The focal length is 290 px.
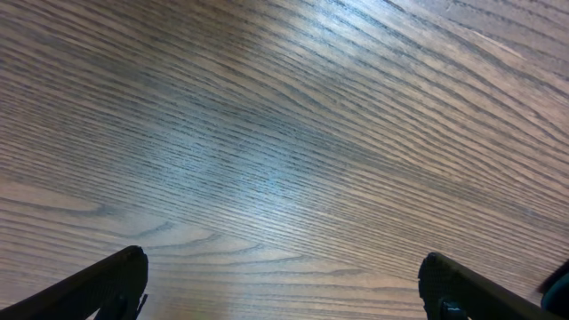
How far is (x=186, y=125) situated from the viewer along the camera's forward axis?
15.0 centimetres

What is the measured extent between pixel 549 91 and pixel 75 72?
237 mm

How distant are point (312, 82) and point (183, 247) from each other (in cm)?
13.9

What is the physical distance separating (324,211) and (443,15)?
0.121m

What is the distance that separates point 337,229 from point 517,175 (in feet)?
0.381

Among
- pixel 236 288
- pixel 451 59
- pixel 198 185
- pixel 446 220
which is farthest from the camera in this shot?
pixel 236 288

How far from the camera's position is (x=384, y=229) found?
0.638 ft

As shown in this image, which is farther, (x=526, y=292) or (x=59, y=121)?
(x=526, y=292)

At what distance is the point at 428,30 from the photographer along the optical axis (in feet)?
0.430

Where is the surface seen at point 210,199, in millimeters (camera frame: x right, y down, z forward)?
(-46, 23, 175)

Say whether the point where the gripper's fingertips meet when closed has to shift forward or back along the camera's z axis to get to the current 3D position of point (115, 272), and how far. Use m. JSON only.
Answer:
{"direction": "back", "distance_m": 0.017}

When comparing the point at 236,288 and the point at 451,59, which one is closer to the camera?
the point at 451,59

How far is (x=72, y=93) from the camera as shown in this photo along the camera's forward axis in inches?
5.46

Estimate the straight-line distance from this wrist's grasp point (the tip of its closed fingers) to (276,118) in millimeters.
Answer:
78

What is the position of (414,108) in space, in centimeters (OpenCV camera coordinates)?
(6.7, -2.7, 15.1)

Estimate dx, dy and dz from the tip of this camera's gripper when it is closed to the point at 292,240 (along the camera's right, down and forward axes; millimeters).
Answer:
(6, 20, 101)

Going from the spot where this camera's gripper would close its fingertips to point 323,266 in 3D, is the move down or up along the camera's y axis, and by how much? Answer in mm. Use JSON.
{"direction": "down", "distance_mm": 43}

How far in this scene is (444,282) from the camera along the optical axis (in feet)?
0.267

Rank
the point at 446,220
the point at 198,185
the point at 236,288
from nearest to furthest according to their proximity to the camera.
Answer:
the point at 198,185 → the point at 446,220 → the point at 236,288

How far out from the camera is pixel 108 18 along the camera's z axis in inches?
4.83

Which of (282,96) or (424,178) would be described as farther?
(424,178)

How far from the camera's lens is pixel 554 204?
190 millimetres

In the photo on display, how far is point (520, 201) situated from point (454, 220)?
43 millimetres

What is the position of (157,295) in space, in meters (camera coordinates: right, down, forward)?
(-0.099, 0.104, 0.221)

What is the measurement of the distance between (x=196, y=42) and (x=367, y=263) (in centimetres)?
18.3

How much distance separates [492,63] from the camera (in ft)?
0.460

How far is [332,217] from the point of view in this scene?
0.613ft
